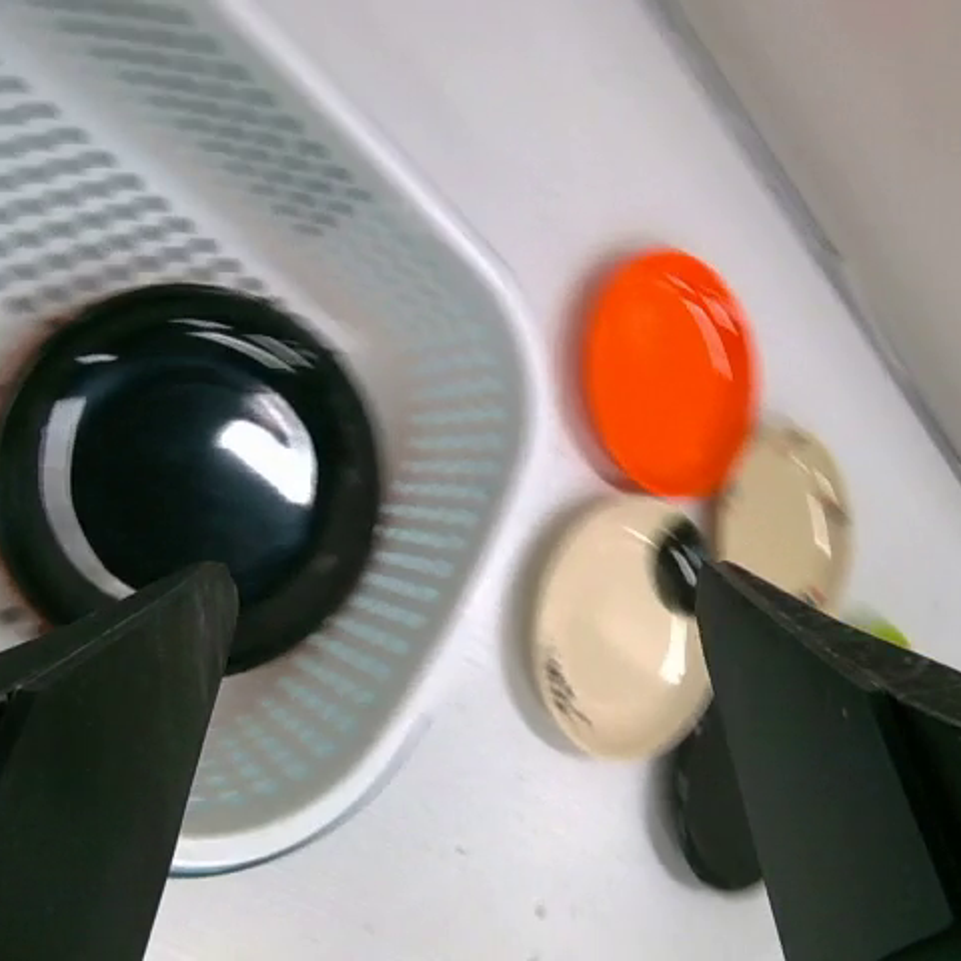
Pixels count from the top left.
**Which object is farther from the gripper's fingertips in 3D space, the small round glossy orange plate near column 667, row 361 or the white perforated plastic bin near column 53, row 155?**
The small round glossy orange plate.

**To reach the glossy black plate near column 181, row 429, does the small round glossy orange plate near column 667, row 361 need to go left or right, judging by the image?**
Left.

**To reach the glossy black plate near column 181, row 429, which is stationary, would the small round glossy orange plate near column 667, row 361 move closer to the camera or farther from the camera?**
Closer.

**The white perforated plastic bin near column 53, row 155 stays where it is. Does the glossy black plate near column 181, row 429 need to move up or down in the image to get there?**
Up.

